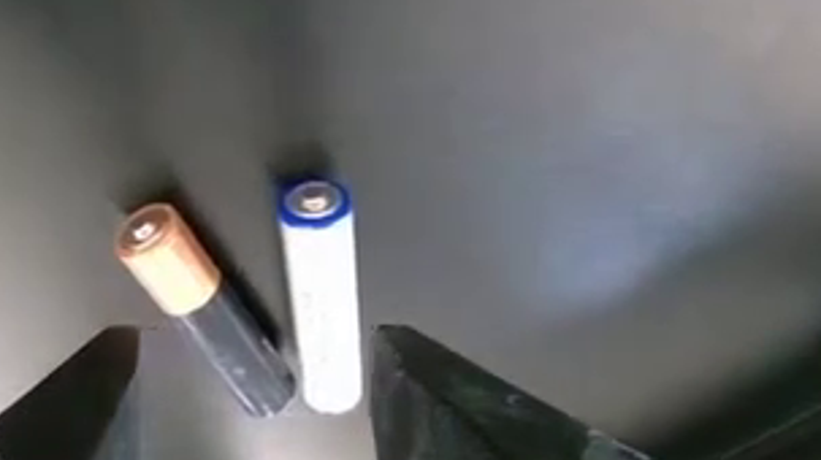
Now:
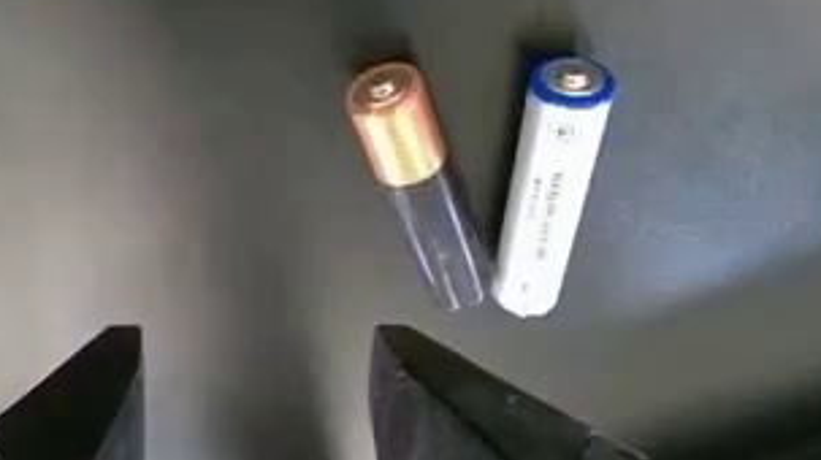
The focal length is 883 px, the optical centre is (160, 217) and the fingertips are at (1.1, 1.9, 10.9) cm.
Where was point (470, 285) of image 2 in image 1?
[274, 392]
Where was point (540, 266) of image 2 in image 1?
[328, 368]
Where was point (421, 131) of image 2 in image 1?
[188, 262]
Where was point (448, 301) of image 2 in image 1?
[260, 410]
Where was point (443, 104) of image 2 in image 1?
[215, 232]
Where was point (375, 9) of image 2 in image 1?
[130, 157]
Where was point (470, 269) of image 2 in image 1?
[271, 377]
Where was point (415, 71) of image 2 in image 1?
[172, 209]
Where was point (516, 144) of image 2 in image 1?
[284, 262]
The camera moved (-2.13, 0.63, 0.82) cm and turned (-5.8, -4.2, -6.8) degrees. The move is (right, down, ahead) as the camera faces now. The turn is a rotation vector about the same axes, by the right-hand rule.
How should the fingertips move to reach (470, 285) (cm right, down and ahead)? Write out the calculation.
In image 1: (274, 392)
Lens distortion: small
With the camera's turn undone = (274, 392) rotated by (5.8, 4.2, 6.8) degrees = (322, 318)
Parallax in x = 322 - 470 = -148 px
Pixels from centre = 322 - 160 = 162 px
Depth = (focal length * move right - pixels from centre * move ahead) / parallax = (883 * (-2.13) - 162 * 0.82) / (-148) = (-1880.79 - 132.84) / (-148) = -2013.63 / (-148) = 13.6 cm
Right of the camera = (x - centre x) * depth / focal length = (470 - 160) * 13.6 / 883 = 4.8 cm
Down from the camera = (y - centre y) * depth / focal length = (285 - 217) * 13.6 / 883 = 1.0 cm
From the fingertips = (right, down, depth) - fingertips = (4.8, 1.0, 13.6) - (1.1, 1.9, 10.9) = (3.7, -0.9, 2.7) cm
Is that point where the fingertips would close? no
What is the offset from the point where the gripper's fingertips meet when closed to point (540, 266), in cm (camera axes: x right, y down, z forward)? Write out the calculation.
In image 1: (328, 368)
Lens distortion: small
With the camera's turn undone = (328, 368) rotated by (5.8, 4.2, 6.8) degrees = (379, 302)
Parallax in x = 379 - 540 = -161 px
Pixels from centre = 379 - 160 = 219 px
Depth = (focal length * move right - pixels from centre * move ahead) / parallax = (883 * (-2.13) - 219 * 0.82) / (-161) = (-1880.79 - 179.58) / (-161) = -2060.37 / (-161) = 12.8 cm
Right of the camera = (x - centre x) * depth / focal length = (540 - 160) * 12.8 / 883 = 5.5 cm
Down from the camera = (y - centre y) * depth / focal length = (266 - 217) * 12.8 / 883 = 0.7 cm
From the fingertips = (right, down, depth) - fingertips = (5.5, 0.7, 12.8) - (1.1, 1.9, 10.9) = (4.4, -1.2, 1.9) cm
Is that point where the fingertips would close? no
